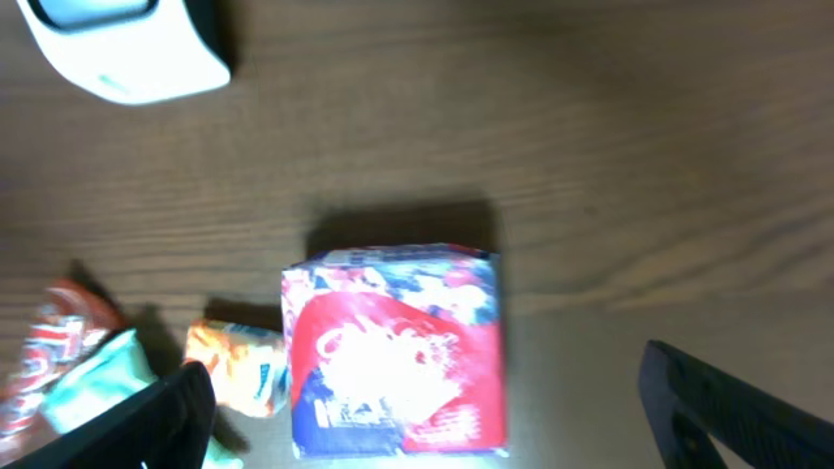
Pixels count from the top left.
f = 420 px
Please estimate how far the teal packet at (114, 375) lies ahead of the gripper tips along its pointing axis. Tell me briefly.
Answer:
About 14.1 centimetres, forward only.
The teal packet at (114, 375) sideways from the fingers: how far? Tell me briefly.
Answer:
Approximately 20.0 centimetres left.
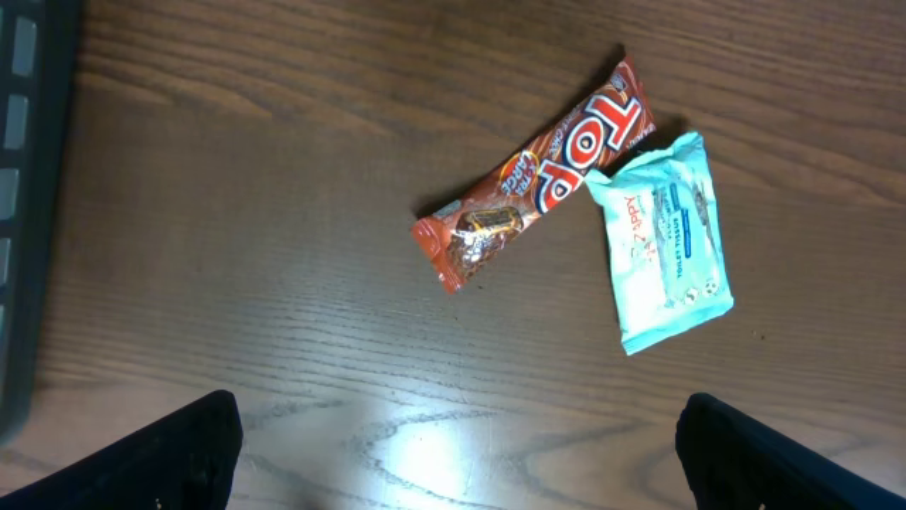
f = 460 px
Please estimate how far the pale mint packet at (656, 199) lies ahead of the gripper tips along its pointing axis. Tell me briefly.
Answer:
About 19.5 centimetres, forward only.
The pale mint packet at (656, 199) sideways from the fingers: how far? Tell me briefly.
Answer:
Approximately 12.1 centimetres right.
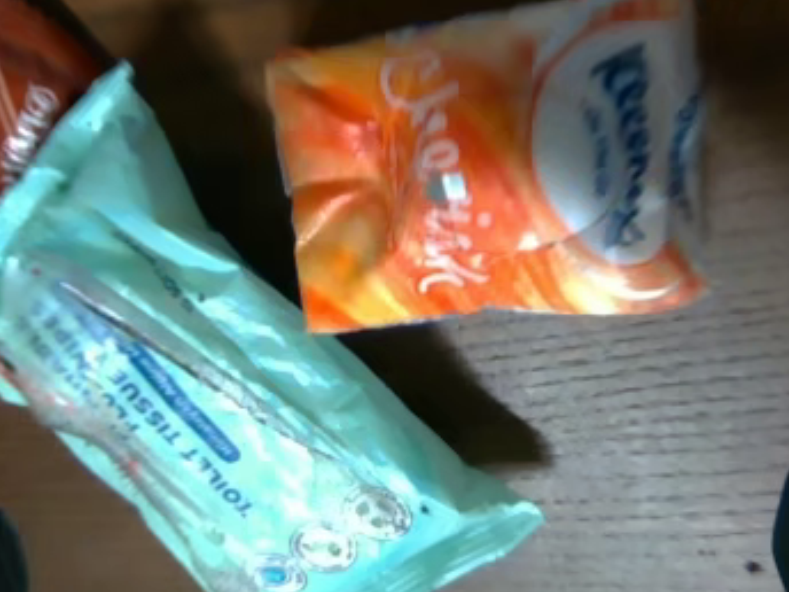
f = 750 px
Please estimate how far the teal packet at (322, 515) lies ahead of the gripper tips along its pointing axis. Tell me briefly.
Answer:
About 4.7 centimetres, forward only.
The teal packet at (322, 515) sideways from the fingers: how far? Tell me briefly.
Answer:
Approximately 1.2 centimetres left.
